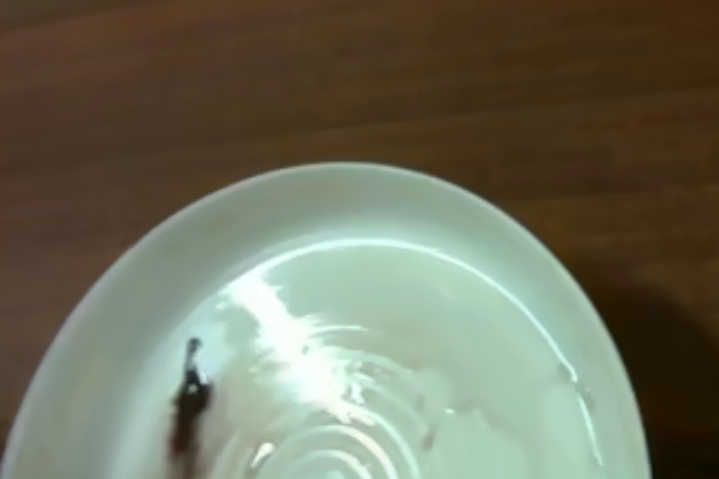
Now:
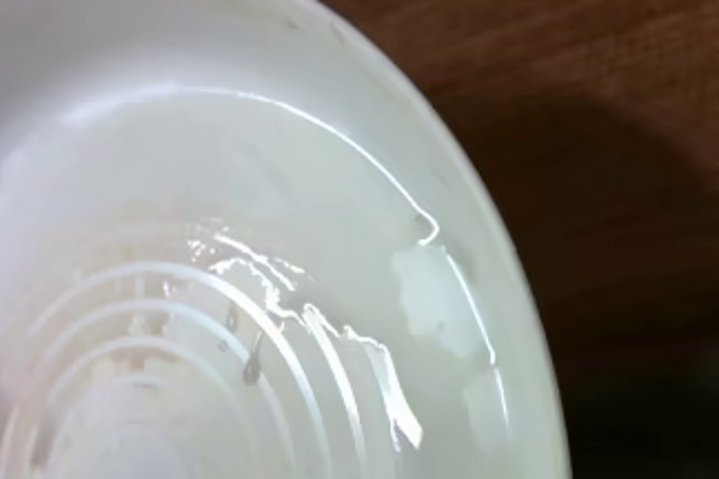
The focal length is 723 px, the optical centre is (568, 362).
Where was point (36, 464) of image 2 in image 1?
[247, 475]
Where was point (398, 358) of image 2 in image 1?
[534, 454]
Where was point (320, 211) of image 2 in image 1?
[504, 354]
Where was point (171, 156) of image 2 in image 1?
[403, 293]
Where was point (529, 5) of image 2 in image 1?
[637, 225]
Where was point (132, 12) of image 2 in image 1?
[406, 205]
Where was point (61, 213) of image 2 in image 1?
[310, 311]
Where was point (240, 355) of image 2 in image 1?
[421, 430]
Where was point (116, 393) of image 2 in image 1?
[331, 440]
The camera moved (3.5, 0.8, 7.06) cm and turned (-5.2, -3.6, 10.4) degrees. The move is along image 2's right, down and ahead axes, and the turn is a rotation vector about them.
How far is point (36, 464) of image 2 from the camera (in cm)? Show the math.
In image 1: (247, 475)
Lens distortion: too large to triangulate
Estimated depth: about 14.1 cm
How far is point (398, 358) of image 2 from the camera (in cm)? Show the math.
In image 1: (534, 454)
Lens distortion: small
With the camera's turn undone = (534, 454) rotated by (5.2, 3.6, -10.4) degrees = (590, 389)
Disparity in x = 590 - 398 = 192 px
Pixels from centre = 590 - 568 = 22 px
Depth = (focal length * move right - pixels from centre * move ahead) / disparity = (723 * 3.5 - 22 * 7.06) / 192 = (2530.5 - 155.32) / 192 = 2375.18 / 192 = 12.4 cm
